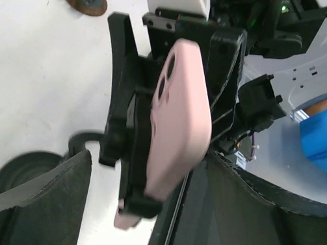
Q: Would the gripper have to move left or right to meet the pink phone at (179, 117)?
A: right
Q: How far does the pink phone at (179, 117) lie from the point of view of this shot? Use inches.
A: 4.7
